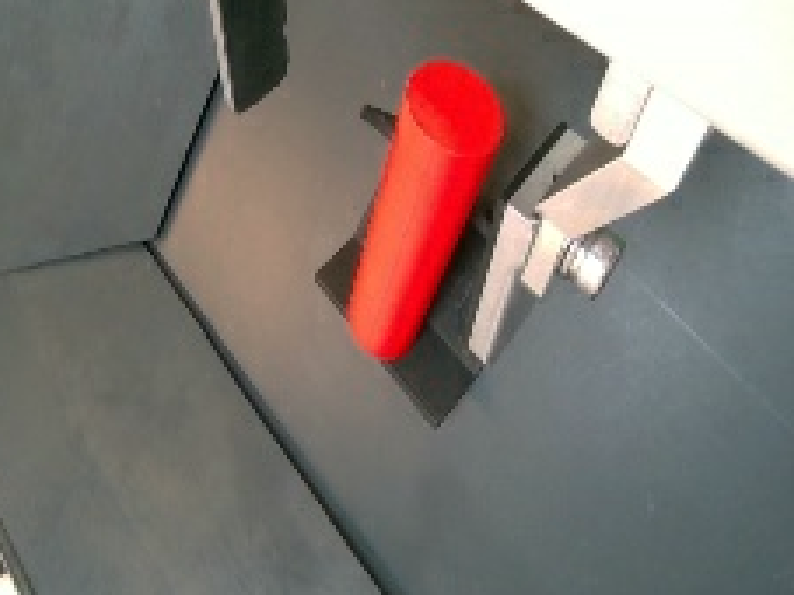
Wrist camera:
<question>Need depth of the smooth bright red cylinder peg at (449,124) from the camera. Answer in centimeters. Roughly is fine.</question>
<answer>26 cm</answer>
<question>how wide the smooth bright red cylinder peg at (449,124) is? Answer in centimeters. Roughly is fine.</question>
<answer>5 cm</answer>
